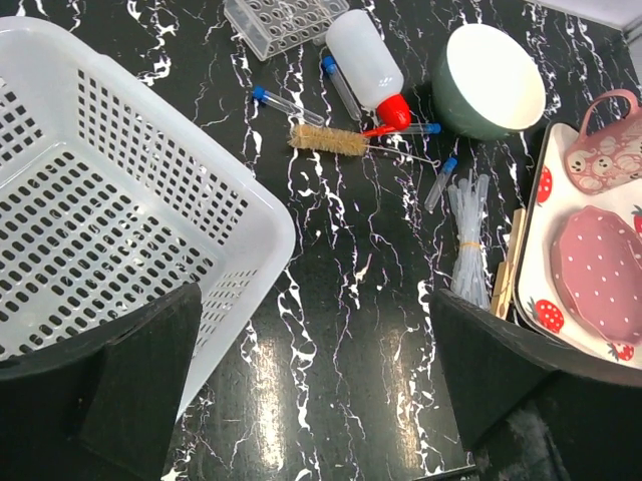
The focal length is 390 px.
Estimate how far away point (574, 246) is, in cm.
54.3
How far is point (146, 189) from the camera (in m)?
0.359
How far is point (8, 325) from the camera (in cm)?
30.5
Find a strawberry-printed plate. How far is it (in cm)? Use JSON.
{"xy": [556, 199], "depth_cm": 57.0}
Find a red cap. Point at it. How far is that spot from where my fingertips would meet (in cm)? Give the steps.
Where the fingertips would meet: pixel (317, 295), depth ≈ 14.9 cm
Red cap: pixel (393, 110), depth ≈ 45.9 cm
Forward = object depth - fingertip depth = 45.9 - 14.9 = 31.0 cm
Right of the fingertips ≈ 8.6 cm
Down from the fingertips ≈ -17.6 cm
Distance = sqrt(forward^2 + right^2 + down^2) = sqrt(31.0^2 + 8.6^2 + (-17.6)^2) = 36.7 cm
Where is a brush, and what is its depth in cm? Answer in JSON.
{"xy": [308, 137], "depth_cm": 43.4}
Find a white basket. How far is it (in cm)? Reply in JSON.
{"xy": [125, 205], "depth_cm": 36.0}
